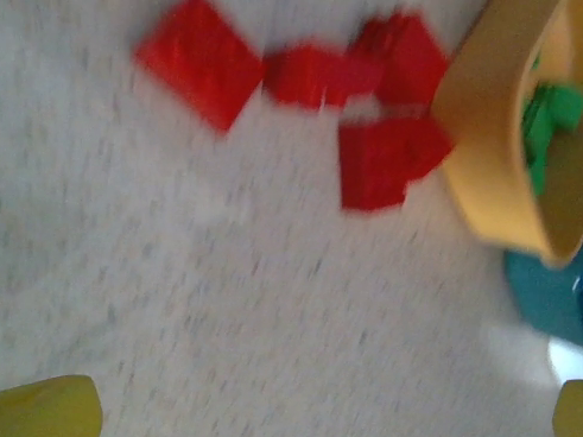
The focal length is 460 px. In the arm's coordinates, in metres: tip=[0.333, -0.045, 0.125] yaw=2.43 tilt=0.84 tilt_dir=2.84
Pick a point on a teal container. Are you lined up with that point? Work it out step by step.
Teal container: at (545, 292)
Going straight down, the gripper lands at: (110, 285)
Offset right in the image ≈ 0.321 m
Offset up in the image ≈ -0.063 m
Image right, in the arm's axes = (cos(yaw), sin(yaw)) = (cos(2.43), sin(2.43)) = (-0.757, 0.653)
Image up, in the arm's axes = (-sin(yaw), cos(yaw)) = (-0.653, -0.757)
Move = offset right · image right + offset up · image up = 0.321 · (-0.757, 0.653) + (-0.063) · (-0.653, -0.757) = (-0.202, 0.257) m
Goal = tip + move = (0.333, -0.045) + (-0.202, 0.257) = (0.131, 0.212) m
Length of the move = √((-0.202)² + 0.257²) = 0.327 m
Lined up (within 0.02 m)? 0.327 ≥ 0.02, so no
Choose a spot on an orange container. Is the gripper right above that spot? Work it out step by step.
Orange container: at (487, 127)
Going straight down, the gripper lands at: (110, 285)
Offset right in the image ≈ 0.189 m
Offset up in the image ≈ 0.063 m
Image right, in the arm's axes = (cos(yaw), sin(yaw)) = (cos(2.43), sin(2.43)) = (-0.757, 0.653)
Image up, in the arm's axes = (-sin(yaw), cos(yaw)) = (-0.653, -0.757)
Move = offset right · image right + offset up · image up = 0.189 · (-0.757, 0.653) + 0.063 · (-0.653, -0.757) = (-0.184, 0.076) m
Goal = tip + move = (0.333, -0.045) + (-0.184, 0.076) = (0.149, 0.031) m
Length of the move = √((-0.184)² + 0.076²) = 0.199 m
Lined up (within 0.02 m)? 0.199 ≥ 0.02, so no
